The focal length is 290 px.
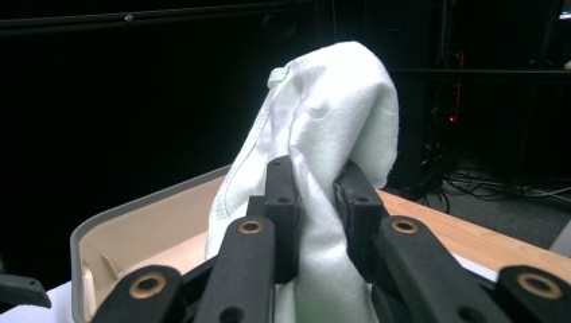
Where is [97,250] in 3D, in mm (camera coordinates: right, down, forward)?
(-226, 108, 351)

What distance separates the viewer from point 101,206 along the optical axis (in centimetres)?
99.8

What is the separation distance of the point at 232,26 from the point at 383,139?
4.000 feet

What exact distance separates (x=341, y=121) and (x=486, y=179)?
193.0 cm

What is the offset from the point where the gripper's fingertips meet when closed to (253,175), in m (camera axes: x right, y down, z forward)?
(-0.022, -0.001, 0.008)

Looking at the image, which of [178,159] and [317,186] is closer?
[317,186]

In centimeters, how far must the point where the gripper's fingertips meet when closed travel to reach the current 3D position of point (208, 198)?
34.6

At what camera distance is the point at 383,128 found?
0.307 ft

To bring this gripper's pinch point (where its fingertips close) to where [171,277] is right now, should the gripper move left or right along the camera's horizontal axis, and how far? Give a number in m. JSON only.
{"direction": "left", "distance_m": 0.031}

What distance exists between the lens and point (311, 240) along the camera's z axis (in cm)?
7.9

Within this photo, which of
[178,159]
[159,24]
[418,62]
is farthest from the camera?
[418,62]

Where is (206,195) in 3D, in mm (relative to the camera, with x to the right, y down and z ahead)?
(-115, 51, 430)

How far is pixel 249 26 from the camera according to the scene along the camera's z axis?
1.22 meters

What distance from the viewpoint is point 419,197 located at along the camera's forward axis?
160.2cm

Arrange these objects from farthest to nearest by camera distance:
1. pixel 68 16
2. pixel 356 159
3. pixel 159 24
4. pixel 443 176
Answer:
pixel 443 176
pixel 159 24
pixel 68 16
pixel 356 159

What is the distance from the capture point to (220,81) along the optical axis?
1193 mm

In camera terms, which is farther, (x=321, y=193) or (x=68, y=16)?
(x=68, y=16)

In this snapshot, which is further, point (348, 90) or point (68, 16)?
point (68, 16)

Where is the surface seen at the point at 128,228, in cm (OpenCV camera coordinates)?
(-20.2, 8.6, 37.5)

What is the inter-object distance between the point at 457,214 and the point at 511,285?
1648 mm

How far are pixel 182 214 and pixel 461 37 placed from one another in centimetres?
182.9

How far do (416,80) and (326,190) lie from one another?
1136 millimetres

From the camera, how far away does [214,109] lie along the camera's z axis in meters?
1.21

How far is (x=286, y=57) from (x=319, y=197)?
1.40 meters

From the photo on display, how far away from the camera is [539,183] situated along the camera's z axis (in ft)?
4.86

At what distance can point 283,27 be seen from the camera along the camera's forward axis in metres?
1.33

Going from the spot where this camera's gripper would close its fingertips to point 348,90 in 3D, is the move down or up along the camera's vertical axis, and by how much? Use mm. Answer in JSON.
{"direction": "up", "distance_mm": 27}
